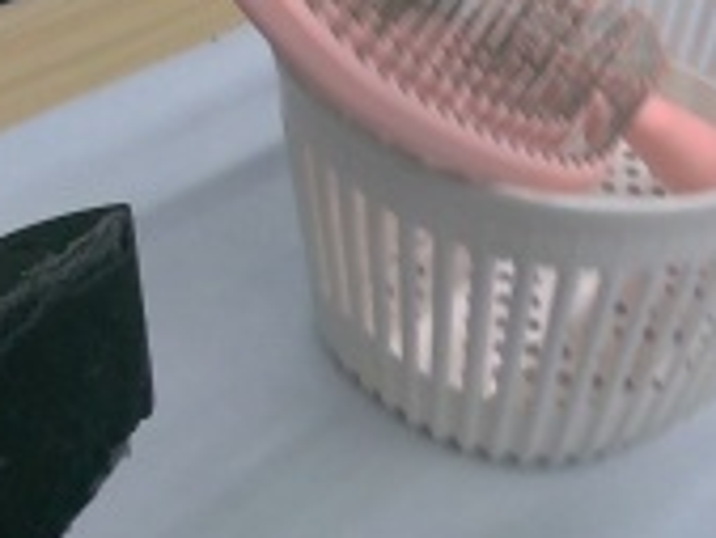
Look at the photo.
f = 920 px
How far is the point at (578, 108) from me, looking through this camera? ~16.3 cm.
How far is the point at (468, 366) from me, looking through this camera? ~20.3 cm.
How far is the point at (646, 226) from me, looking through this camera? ~15.6 cm.
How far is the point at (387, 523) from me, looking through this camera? ~22.7 cm.
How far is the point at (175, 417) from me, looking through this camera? ~24.8 cm.
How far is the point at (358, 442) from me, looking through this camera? ~24.2 cm.
